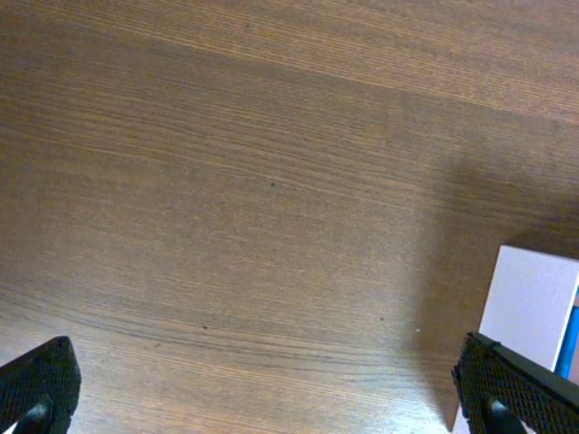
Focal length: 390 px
Query: How far into the scene is pixel (x=274, y=176), counting from the camera (cm)? Tell me briefly.
Result: From the lens, pixel (x=274, y=176) is about 35 cm away.
Query: Tell me the distance from the viewpoint to pixel (x=197, y=333). Measure in cm. Tell me briefly.
Result: The distance from the camera to pixel (x=197, y=333) is 36 cm.
Query: i need the depth for pixel (x=349, y=412)
Measure in cm. Tell me briefly.
Result: The scene depth at pixel (x=349, y=412) is 37 cm.
Query: whats closer to the camera pixel (x=484, y=326) or pixel (x=31, y=357)
Answer in a sentence.
Result: The nearer to the camera, of pixel (x=484, y=326) and pixel (x=31, y=357), is pixel (x=31, y=357).
Query: Tell me how far into the scene pixel (x=117, y=369) sits, measured from the camera. Measure in cm. Tell me briefly.
Result: The distance from the camera to pixel (x=117, y=369) is 36 cm.
Query: Using depth, how far is pixel (x=197, y=333) from pixel (x=349, y=412) (cm)? Tell me briefly.
Result: The distance separating pixel (x=197, y=333) and pixel (x=349, y=412) is roughly 16 cm.
Query: Distance, pixel (x=514, y=371) to pixel (x=274, y=176) (cm)? Tell me briefly.
Result: The estimated distance from pixel (x=274, y=176) to pixel (x=514, y=371) is 29 cm.
